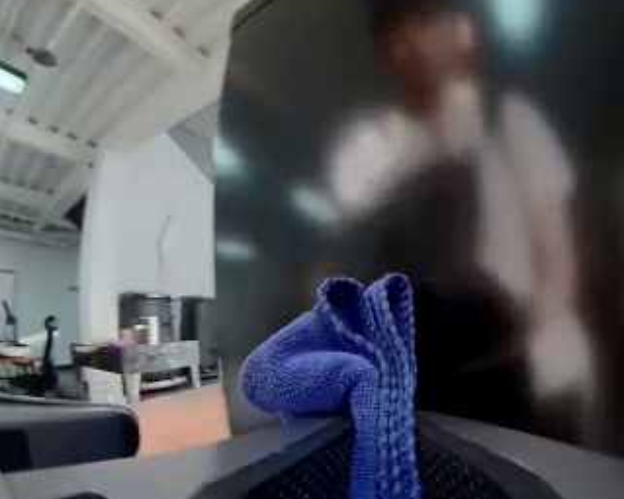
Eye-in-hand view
Q1. In terms of distance from the camera, does point (270, 245) exceed point (188, 55)?
A1. no

Q2. What's the as-the-crow-flies distance from point (501, 44) to point (566, 165)?
A2. 78mm

Q3. Tell me how far into the scene point (362, 114) sits, measured from the camera.
A3. 158mm

